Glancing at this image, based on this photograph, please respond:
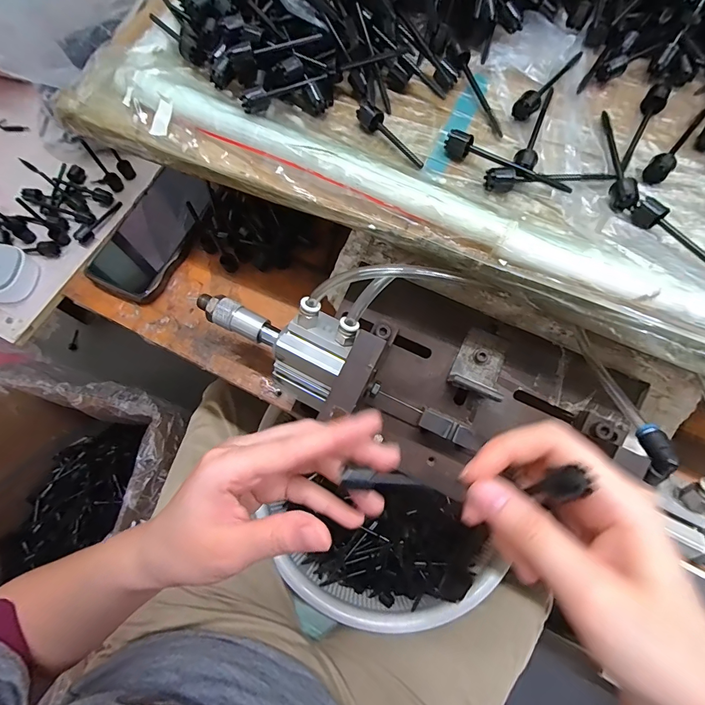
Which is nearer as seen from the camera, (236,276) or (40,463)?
(236,276)

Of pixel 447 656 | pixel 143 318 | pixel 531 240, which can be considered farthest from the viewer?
pixel 447 656

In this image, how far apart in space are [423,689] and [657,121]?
0.561 metres

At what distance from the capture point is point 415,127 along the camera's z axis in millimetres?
280

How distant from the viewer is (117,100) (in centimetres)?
28.1

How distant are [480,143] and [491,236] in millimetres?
93

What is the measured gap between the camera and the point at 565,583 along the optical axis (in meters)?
0.153

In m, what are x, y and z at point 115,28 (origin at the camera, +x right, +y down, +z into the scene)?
(-0.198, -0.271, 0.323)

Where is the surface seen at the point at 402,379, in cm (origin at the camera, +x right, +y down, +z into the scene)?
(4.2, 2.3, 32.3)

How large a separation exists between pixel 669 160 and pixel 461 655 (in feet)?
1.648

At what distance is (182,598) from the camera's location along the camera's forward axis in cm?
40.8

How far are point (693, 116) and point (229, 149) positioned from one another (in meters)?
0.335

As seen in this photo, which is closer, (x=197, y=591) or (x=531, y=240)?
(x=531, y=240)

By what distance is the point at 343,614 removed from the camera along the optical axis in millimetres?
452

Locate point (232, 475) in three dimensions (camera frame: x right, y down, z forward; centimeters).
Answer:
(-5.9, 6.1, 19.1)

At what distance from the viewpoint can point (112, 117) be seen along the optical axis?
28.4 cm

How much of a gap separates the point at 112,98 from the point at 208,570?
326 millimetres

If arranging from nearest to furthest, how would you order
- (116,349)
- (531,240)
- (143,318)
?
(531,240), (143,318), (116,349)

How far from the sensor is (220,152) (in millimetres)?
273

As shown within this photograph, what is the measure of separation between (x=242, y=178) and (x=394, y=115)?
0.395 feet

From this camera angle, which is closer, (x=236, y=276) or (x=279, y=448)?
(x=279, y=448)

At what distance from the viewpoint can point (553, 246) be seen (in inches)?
8.88

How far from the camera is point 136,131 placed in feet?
0.917
